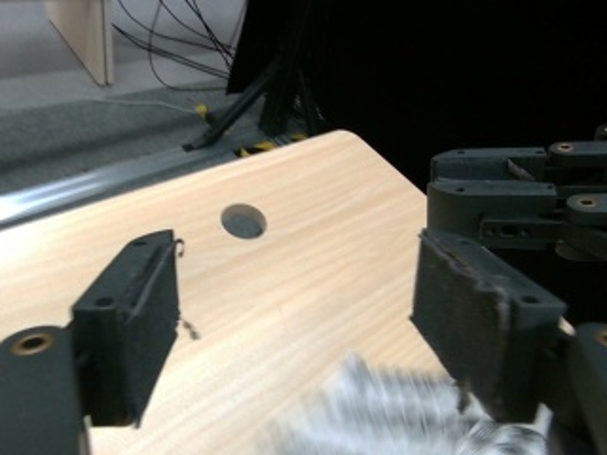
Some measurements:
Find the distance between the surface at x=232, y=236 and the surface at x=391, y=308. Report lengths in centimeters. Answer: About 17.4 cm, straight-line.
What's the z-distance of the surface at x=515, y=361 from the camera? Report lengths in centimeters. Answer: Somewhere near 7.0 cm.
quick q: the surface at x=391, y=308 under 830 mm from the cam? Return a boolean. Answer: true
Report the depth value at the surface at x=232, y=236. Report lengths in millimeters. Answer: Around 415 mm.
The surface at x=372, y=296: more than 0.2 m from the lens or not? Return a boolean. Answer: true
